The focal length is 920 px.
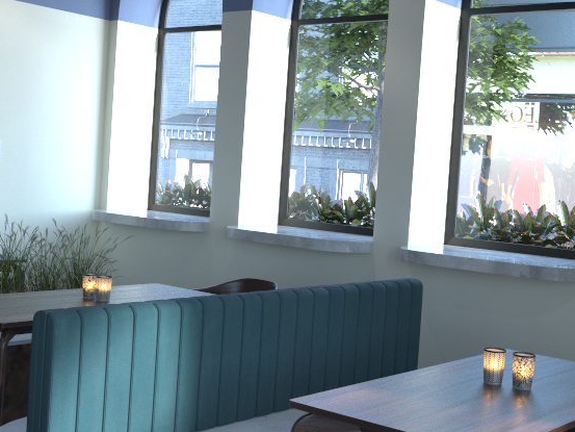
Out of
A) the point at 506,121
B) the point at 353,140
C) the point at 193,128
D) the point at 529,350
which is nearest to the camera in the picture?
the point at 529,350

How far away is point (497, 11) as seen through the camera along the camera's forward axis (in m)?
6.33

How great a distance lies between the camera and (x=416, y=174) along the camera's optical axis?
20.5ft

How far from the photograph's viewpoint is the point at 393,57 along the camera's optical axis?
632cm

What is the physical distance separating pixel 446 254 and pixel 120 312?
2.98 metres

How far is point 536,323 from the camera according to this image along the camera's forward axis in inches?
221

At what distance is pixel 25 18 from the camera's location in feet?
25.1

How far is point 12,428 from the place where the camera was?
3415 millimetres

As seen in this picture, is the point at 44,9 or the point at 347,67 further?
the point at 44,9

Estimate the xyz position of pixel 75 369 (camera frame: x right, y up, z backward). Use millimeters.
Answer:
(-687, -496, -3032)

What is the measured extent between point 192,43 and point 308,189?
1899 millimetres

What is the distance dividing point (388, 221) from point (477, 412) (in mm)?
3584

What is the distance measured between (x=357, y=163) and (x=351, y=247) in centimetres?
102

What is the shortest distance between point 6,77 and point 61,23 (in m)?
0.72

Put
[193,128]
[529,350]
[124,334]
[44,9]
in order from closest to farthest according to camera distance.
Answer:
[124,334] < [529,350] < [44,9] < [193,128]

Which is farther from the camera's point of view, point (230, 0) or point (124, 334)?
point (230, 0)

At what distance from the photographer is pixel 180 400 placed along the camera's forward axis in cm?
340

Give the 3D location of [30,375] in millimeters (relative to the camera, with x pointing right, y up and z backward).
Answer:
(-832, -516, -3037)

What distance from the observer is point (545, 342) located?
5582mm

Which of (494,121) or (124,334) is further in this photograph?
(494,121)

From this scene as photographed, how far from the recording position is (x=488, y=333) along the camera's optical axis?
19.1 feet

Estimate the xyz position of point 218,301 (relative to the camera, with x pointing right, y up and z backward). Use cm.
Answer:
(-26, -32, -353)

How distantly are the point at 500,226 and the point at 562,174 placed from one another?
568 millimetres
